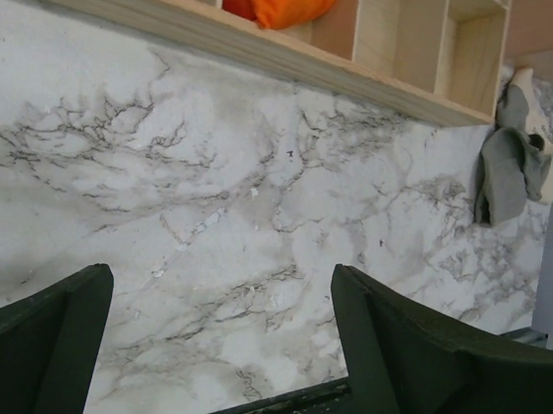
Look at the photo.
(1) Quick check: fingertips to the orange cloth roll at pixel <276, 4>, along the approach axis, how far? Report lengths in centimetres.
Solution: 16.0 centimetres
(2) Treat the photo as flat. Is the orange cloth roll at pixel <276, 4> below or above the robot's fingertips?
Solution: Above
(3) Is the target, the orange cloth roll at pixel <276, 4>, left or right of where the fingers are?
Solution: Right
